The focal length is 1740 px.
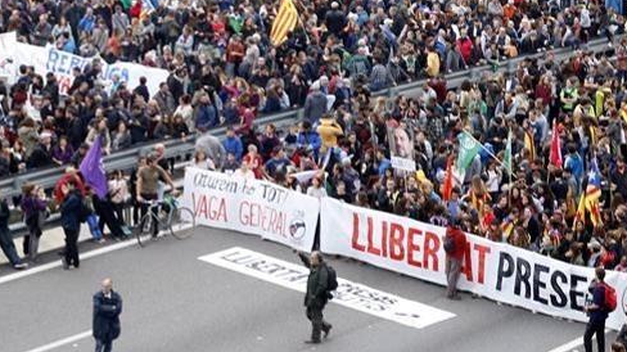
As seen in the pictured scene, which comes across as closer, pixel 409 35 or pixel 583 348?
pixel 583 348

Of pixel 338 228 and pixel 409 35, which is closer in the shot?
pixel 338 228

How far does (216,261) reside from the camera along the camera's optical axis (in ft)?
89.2

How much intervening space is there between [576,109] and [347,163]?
4853 millimetres

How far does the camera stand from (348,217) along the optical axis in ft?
88.0

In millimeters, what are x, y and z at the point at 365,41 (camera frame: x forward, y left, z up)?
(34950, -1041, 2690)

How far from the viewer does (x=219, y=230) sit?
28805mm

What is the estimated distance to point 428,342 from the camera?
23789mm

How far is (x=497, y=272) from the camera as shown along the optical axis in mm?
25136

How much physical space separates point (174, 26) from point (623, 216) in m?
13.9

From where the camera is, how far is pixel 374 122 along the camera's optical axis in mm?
30096

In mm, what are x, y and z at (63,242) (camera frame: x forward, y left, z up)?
(28083, 3935, -1044)

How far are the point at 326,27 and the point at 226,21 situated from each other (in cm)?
208

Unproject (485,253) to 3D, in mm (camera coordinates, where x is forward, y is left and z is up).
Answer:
(25242, -2487, -1131)

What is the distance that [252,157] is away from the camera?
28.5 meters

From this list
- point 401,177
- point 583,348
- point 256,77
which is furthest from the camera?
point 256,77

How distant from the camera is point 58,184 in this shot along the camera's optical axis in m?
28.0

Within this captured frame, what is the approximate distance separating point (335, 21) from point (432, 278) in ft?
38.0

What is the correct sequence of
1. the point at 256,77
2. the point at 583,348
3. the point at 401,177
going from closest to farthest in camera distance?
1. the point at 583,348
2. the point at 401,177
3. the point at 256,77

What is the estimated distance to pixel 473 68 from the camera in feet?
116

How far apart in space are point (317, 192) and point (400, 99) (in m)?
4.65

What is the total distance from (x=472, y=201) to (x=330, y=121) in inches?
138

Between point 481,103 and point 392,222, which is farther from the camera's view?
point 481,103
